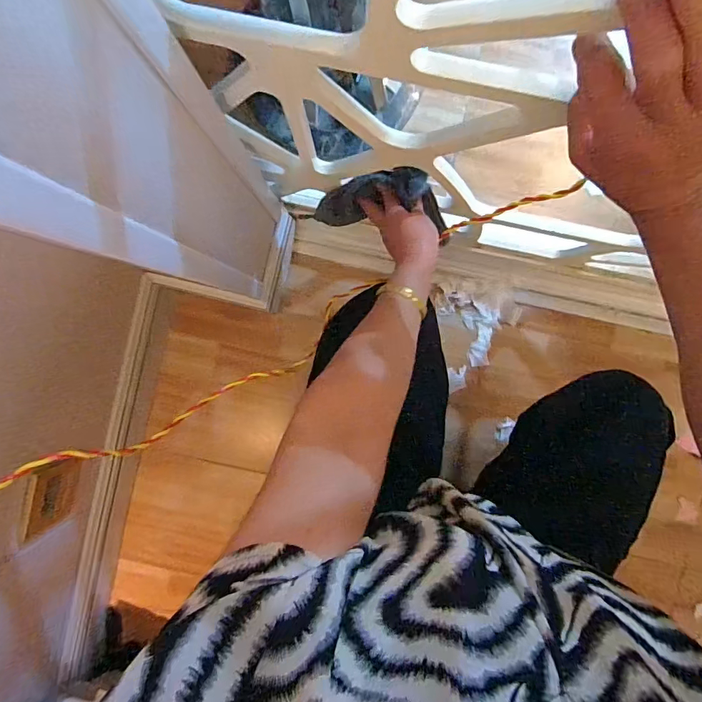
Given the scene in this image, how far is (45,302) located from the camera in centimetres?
58.3

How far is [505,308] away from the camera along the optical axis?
78.5 centimetres

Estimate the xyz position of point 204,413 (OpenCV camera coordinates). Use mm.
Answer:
(-275, 118, 812)

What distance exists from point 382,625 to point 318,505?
0.10 m

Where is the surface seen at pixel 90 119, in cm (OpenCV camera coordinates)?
(-14.9, -13.2, 24.7)

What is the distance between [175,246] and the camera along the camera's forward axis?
0.38 meters

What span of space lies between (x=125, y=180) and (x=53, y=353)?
0.44 meters

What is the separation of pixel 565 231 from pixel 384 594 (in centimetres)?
52.9

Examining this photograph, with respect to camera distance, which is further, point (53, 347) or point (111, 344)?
point (111, 344)

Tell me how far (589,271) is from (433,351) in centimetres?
33.6

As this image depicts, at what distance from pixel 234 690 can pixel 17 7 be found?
0.32 m

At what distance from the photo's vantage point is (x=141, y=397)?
0.74m

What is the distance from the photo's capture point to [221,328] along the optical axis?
2.558 feet

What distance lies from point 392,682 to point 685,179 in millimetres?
331

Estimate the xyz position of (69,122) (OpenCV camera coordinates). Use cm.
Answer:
(-15.3, -12.4, 23.4)

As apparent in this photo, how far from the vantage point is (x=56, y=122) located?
0.749ft

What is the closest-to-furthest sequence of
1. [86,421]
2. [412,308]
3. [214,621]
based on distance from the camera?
[214,621] < [412,308] < [86,421]

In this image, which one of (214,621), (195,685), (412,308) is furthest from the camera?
(412,308)

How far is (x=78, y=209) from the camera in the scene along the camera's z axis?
10.16 inches

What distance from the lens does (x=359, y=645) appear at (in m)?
0.23

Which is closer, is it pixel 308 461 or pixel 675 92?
pixel 675 92

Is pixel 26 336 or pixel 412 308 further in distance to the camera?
pixel 26 336

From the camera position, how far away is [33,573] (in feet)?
2.02
